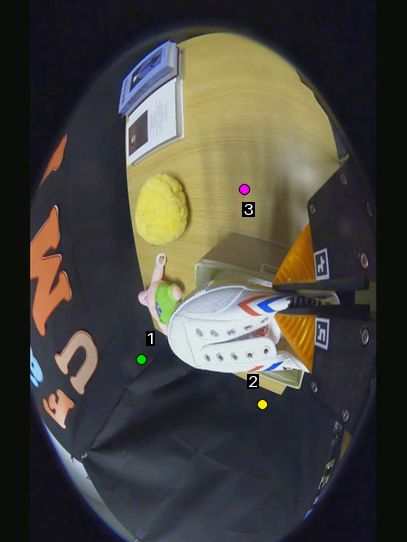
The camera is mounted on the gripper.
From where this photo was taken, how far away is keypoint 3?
About 31.2 centimeters.

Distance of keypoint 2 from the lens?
Roughly 74.9 centimeters.

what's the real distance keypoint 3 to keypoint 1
Just about 93.6 centimeters.

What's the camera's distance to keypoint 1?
Maybe 84.7 centimeters.

